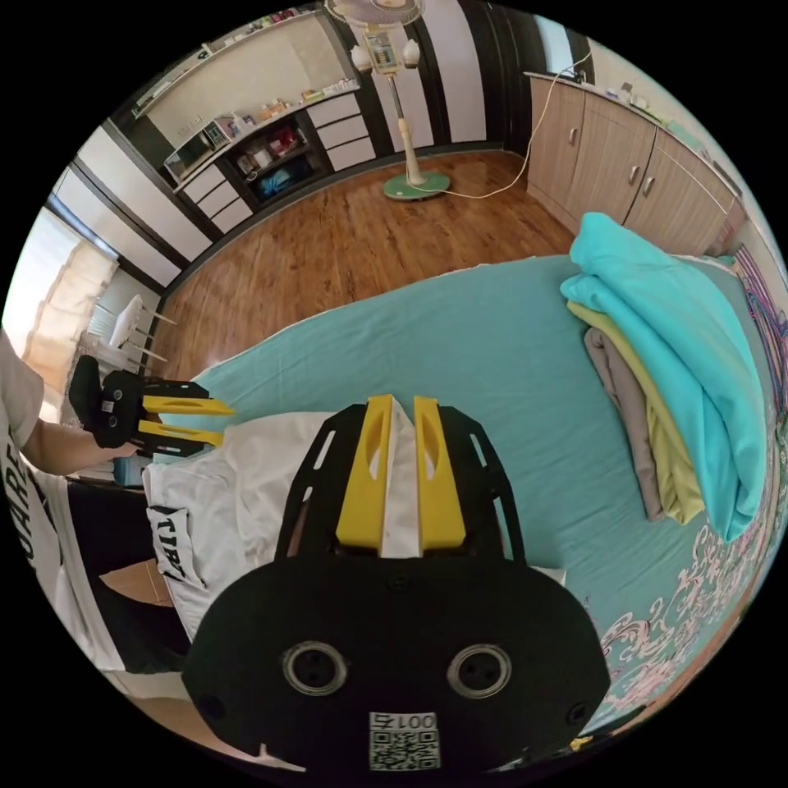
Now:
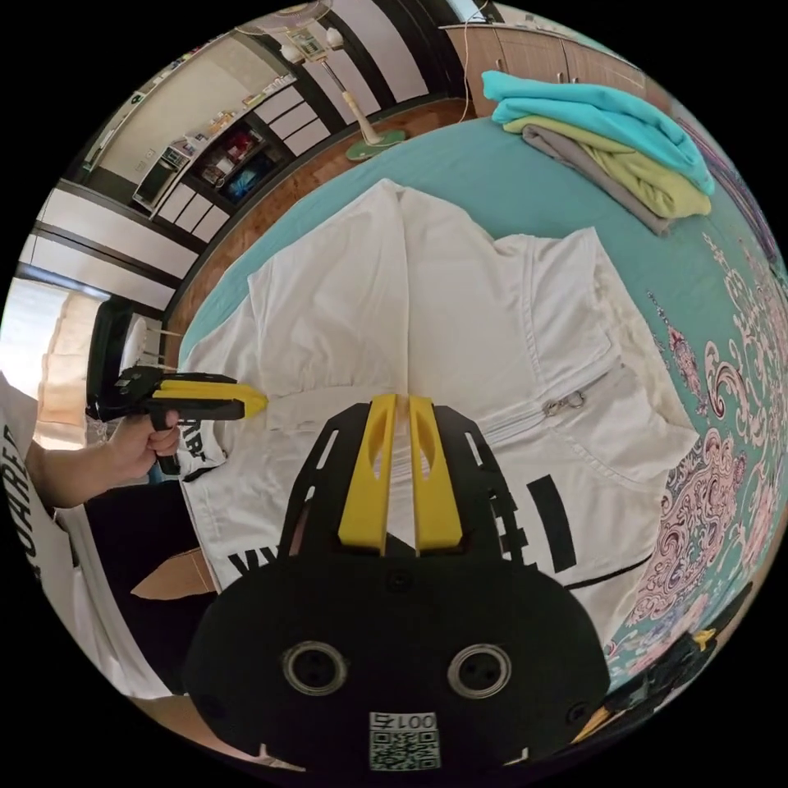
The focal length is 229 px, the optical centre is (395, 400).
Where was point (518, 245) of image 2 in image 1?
hidden
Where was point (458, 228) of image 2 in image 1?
hidden
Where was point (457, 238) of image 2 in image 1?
hidden
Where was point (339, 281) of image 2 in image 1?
hidden
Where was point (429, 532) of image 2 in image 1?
on the gripper
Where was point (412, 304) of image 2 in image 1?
hidden
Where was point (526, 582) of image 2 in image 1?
on the gripper
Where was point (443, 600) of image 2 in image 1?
on the gripper
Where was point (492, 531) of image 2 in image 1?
on the gripper
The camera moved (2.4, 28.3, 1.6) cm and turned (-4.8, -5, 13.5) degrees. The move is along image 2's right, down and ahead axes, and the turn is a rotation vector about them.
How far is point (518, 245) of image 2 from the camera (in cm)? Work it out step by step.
Match in image 1: hidden, so can't triangulate
Estimated depth ≈ 16.4 cm
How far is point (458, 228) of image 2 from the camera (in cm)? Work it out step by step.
Match in image 1: hidden, so can't triangulate
Estimated depth ≈ 18.9 cm
